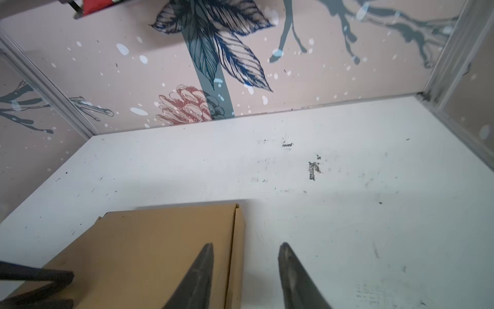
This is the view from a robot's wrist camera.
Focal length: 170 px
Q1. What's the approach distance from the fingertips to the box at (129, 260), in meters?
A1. 0.088 m

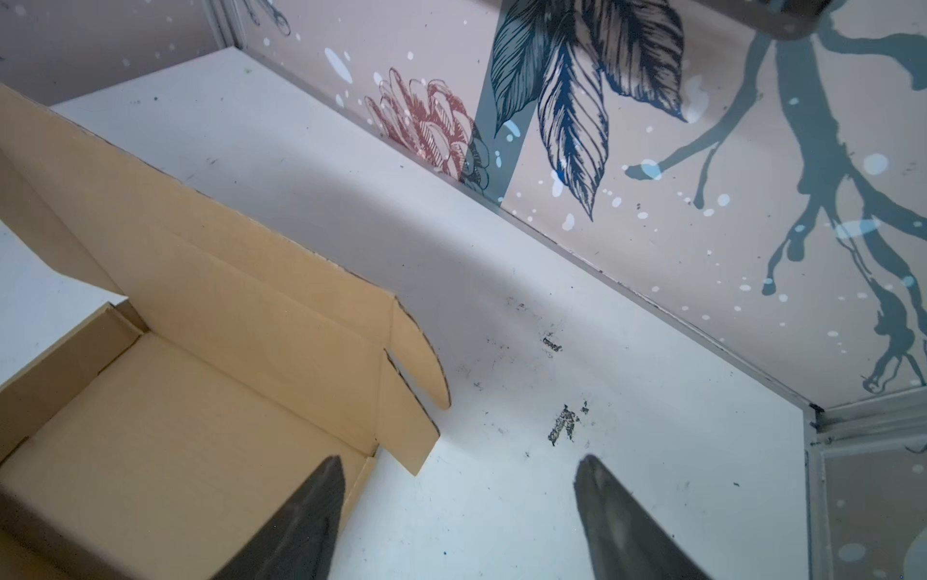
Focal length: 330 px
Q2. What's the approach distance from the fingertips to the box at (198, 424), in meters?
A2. 0.159 m

